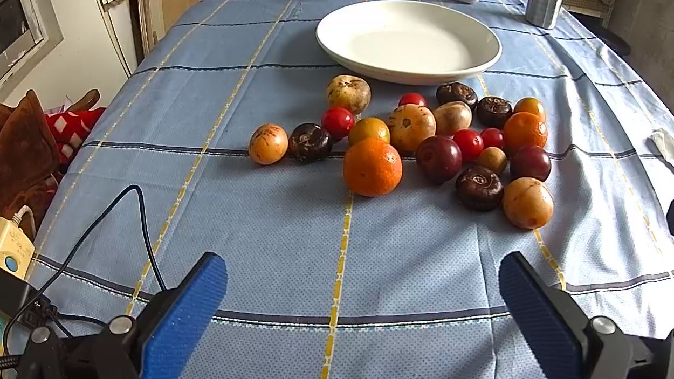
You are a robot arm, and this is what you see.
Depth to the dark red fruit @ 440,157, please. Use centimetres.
27
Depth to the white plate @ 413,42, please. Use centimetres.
46
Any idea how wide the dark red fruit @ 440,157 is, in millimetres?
36
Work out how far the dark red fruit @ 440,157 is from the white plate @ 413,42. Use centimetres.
26
